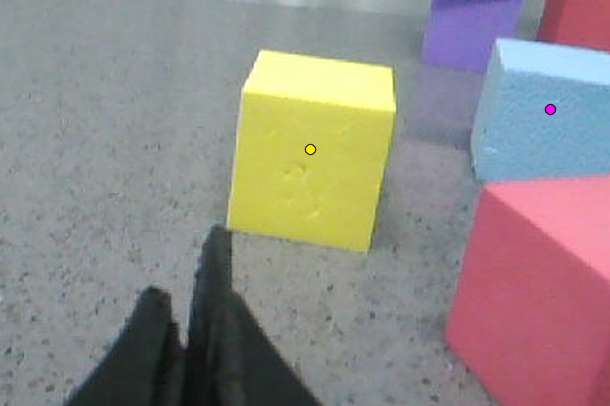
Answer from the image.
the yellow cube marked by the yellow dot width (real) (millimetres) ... 60
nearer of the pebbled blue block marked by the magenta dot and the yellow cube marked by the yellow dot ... yellow cube
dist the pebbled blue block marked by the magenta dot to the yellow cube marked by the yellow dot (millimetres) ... 143
